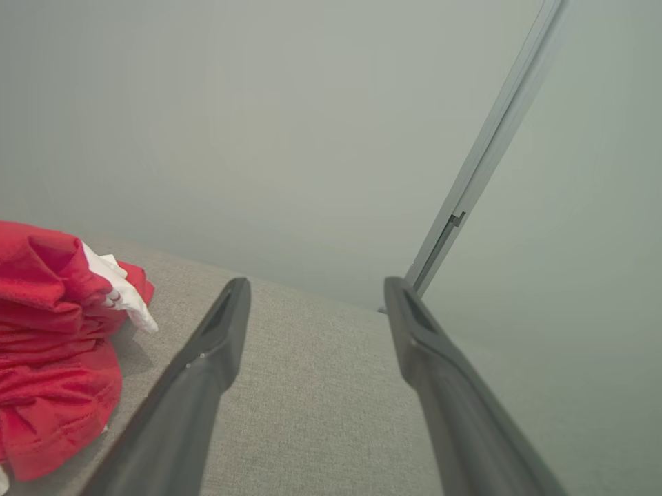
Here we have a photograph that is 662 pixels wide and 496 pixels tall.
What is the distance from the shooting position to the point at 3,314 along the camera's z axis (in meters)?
0.151

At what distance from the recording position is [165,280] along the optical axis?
0.361 meters

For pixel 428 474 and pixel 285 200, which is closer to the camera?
pixel 428 474

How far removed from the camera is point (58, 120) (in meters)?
0.591

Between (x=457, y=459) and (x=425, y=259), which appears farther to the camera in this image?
(x=425, y=259)

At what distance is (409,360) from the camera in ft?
0.257

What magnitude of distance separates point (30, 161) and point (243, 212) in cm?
40.6

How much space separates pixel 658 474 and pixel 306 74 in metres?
0.751

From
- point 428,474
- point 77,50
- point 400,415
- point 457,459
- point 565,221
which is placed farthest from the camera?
point 565,221

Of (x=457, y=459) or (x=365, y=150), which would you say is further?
(x=365, y=150)

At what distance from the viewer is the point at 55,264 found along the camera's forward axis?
6.59 inches

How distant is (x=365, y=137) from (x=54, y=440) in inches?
24.29

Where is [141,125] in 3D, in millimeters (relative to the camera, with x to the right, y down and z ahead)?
(-344, -222, 607)

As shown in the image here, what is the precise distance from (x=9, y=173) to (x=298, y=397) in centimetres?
73.1

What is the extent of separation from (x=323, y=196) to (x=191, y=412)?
0.633 metres

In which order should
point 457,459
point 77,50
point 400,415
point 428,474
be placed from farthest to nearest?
1. point 77,50
2. point 400,415
3. point 428,474
4. point 457,459

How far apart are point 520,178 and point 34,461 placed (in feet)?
2.675

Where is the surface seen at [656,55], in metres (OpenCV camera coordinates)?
(0.622, -0.370, 0.632)

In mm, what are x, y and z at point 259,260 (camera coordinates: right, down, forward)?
(-152, 28, 721)

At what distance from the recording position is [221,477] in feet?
0.633

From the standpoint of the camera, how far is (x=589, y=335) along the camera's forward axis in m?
0.865

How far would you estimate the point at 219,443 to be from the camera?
8.30 inches

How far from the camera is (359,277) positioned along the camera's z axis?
2.483ft
